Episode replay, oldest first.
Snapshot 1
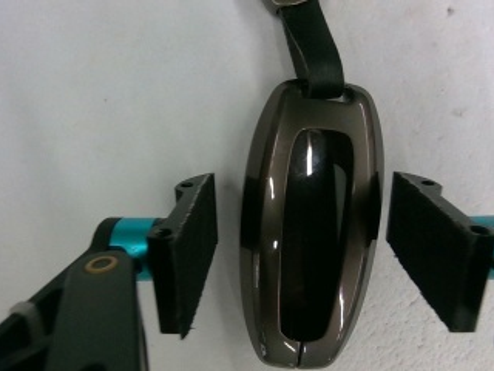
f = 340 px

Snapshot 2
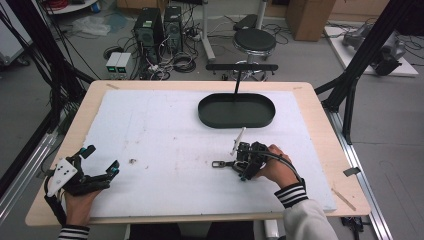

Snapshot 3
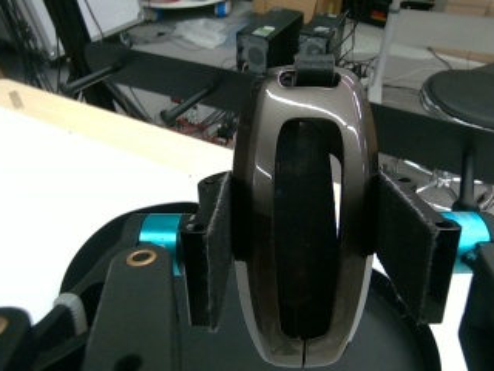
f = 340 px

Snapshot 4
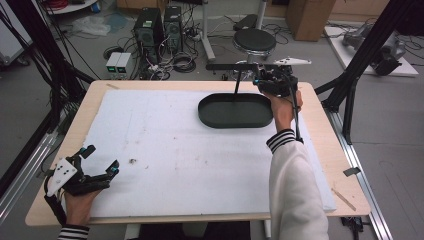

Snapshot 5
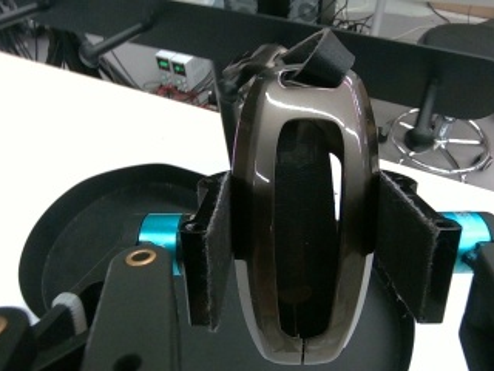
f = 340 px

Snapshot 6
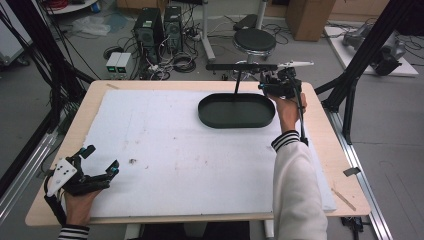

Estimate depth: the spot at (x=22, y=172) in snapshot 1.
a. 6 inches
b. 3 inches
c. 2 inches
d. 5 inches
d. 5 inches
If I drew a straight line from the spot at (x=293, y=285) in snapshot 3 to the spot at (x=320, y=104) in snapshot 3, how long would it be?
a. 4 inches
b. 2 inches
b. 2 inches
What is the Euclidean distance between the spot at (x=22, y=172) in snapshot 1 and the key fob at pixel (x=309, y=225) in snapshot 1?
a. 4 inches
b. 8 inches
a. 4 inches
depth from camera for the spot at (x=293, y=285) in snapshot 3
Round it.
4 inches
